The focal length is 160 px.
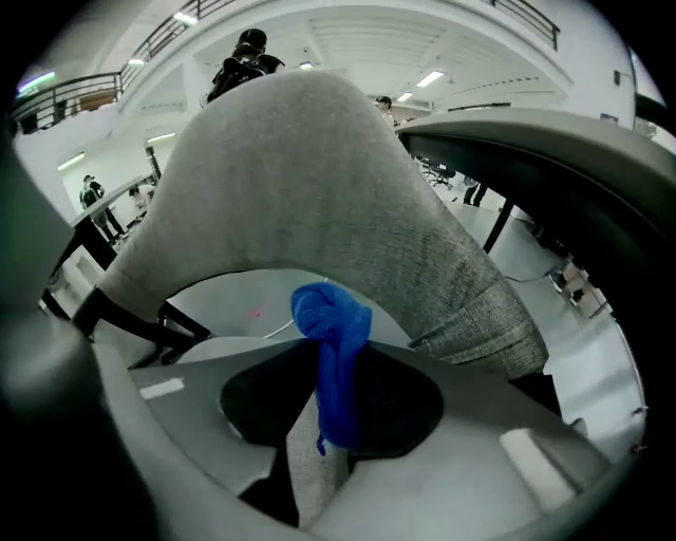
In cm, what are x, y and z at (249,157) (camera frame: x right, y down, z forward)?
(-10.6, -13.2, 15.8)

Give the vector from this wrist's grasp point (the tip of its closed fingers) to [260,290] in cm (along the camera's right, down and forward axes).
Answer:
(-45.8, 8.4, 80.1)

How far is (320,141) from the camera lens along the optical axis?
0.13 meters

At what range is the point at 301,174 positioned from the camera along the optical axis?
6.21 inches

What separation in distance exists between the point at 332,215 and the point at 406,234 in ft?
0.27

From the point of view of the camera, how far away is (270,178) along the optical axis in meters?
0.17

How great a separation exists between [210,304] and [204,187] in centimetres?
95.6

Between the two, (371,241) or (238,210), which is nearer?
(371,241)

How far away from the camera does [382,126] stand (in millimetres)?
106

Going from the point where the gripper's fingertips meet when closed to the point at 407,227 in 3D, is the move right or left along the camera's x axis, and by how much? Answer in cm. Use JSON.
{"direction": "right", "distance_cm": 6.1}

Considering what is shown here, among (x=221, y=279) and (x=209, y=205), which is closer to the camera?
(x=209, y=205)

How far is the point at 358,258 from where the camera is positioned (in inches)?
6.93

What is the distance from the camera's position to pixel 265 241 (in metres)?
0.22

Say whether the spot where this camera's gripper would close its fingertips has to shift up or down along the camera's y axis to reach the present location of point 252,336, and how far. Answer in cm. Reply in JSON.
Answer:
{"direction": "down", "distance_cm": 27.6}

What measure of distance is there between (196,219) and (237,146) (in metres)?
0.12

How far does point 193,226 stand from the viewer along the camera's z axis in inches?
7.38

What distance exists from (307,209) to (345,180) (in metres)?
0.06

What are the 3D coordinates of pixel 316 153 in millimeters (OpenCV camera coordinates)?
(-21, -112, 139)

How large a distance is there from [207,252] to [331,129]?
240mm

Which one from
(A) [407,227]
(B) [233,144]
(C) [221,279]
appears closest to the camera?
(A) [407,227]

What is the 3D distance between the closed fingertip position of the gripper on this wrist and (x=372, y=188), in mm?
127

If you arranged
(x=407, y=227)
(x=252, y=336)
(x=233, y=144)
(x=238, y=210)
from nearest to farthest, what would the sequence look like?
1. (x=407, y=227)
2. (x=233, y=144)
3. (x=238, y=210)
4. (x=252, y=336)

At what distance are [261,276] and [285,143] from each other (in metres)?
0.98

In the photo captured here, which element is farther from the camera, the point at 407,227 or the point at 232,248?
the point at 232,248

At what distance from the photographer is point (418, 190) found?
103 millimetres

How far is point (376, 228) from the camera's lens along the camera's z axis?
0.14 m

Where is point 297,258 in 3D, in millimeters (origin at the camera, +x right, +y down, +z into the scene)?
(-58, -13, 227)
